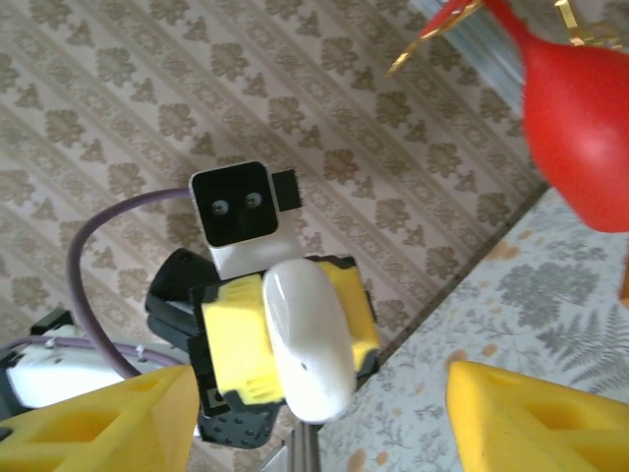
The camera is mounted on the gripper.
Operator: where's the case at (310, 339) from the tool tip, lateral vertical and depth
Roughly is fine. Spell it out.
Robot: left: zero centimetres, up: zero centimetres, forward: one centimetre
